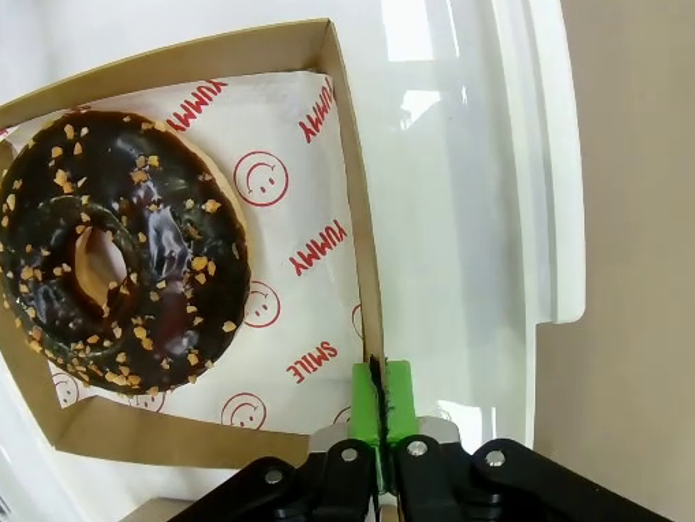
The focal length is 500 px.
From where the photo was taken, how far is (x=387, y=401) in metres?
0.128

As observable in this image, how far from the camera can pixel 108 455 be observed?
0.183 meters

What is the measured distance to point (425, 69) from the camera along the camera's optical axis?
0.145 metres

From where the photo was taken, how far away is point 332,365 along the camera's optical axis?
0.596ft

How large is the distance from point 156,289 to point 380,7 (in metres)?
0.111

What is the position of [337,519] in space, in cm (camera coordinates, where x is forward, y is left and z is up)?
(8.6, 0.2, -4.9)

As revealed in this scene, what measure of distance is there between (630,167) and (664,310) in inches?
2.73

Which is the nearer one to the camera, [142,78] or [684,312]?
[142,78]

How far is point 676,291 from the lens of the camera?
0.602 ft

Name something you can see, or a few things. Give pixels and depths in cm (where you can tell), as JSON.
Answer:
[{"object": "chocolate donut", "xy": [120, 252], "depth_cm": 14.8}, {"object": "cardboard box", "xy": [343, 119]}]

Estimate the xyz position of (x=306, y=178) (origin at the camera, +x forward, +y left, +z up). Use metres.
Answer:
(0.158, 0.013, 0.027)

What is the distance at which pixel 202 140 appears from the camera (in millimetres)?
152

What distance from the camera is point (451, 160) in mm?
155

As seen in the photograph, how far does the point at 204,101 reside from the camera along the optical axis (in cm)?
14.7

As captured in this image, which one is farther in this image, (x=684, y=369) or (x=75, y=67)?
(x=684, y=369)

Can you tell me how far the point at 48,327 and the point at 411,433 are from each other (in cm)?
12.7

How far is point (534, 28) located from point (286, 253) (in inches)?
4.31
